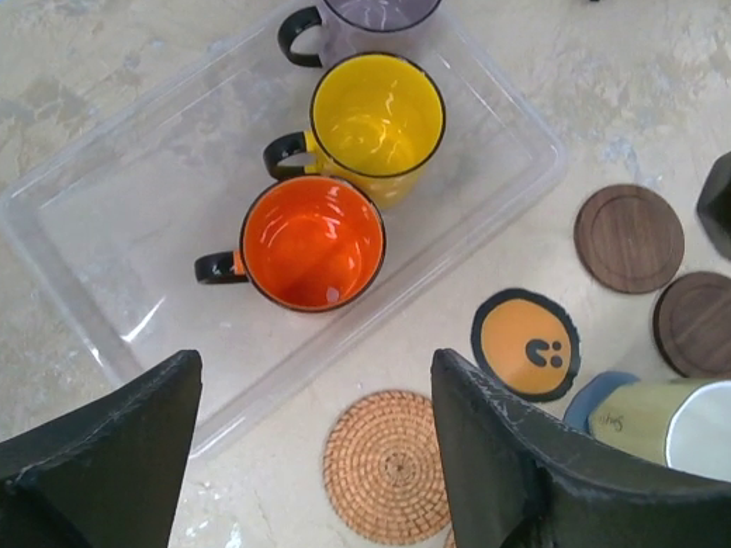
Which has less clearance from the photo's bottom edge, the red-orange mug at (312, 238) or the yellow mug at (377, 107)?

the red-orange mug

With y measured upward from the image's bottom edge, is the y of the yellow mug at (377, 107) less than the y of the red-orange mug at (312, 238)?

no

